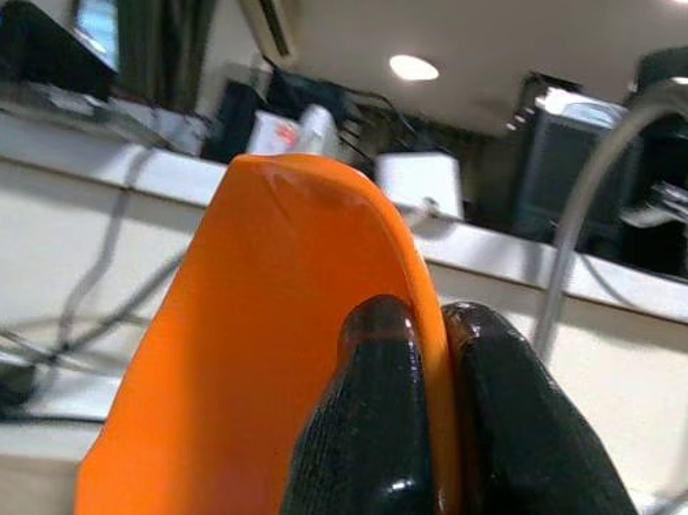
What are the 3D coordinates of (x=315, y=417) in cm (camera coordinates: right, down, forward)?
(-0.3, 2.0, 6.7)

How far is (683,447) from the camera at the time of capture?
19.04 inches

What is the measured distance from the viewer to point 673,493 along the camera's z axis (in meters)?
0.482

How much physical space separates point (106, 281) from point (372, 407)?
481mm

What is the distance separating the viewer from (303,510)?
58 mm

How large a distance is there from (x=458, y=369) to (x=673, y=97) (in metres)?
0.324

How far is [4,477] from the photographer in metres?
0.354

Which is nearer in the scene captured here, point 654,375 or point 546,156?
point 654,375

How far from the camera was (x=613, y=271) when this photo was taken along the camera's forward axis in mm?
459

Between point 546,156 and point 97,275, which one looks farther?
point 546,156

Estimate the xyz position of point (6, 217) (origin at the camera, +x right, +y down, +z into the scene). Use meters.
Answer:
(-0.299, -0.035, 0.507)

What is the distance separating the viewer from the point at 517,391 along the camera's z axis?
65mm

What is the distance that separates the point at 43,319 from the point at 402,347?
0.498 meters

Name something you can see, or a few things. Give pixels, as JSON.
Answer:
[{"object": "orange bowl", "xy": [217, 406]}]

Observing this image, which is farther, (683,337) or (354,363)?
(683,337)

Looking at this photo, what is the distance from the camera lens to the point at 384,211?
10.1 cm

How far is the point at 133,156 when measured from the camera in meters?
0.478

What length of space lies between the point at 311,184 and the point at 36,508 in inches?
11.99
